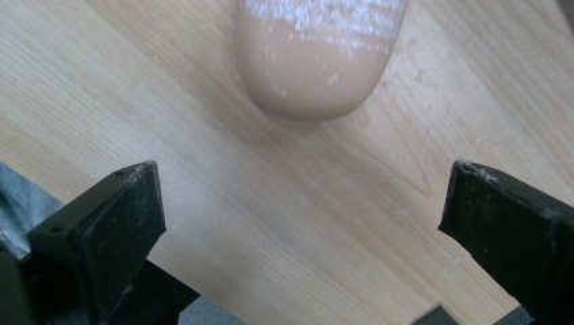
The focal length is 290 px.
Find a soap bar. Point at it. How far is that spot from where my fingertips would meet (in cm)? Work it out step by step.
Where the fingertips would meet: pixel (309, 184), depth ≈ 11.2 cm
Soap bar: pixel (320, 54), depth ≈ 9.5 cm
Ahead = object depth - fingertip depth = 9.5 - 11.2 = -1.7 cm
Right of the fingertips ≈ 0.2 cm
Down from the fingertips ≈ -4.3 cm
Total distance = √(ahead² + right² + down²) = √((-1.7)² + 0.2² + (-4.3)²) = 4.6 cm
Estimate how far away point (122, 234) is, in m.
0.069
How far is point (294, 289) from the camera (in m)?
0.160
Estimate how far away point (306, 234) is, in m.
0.149
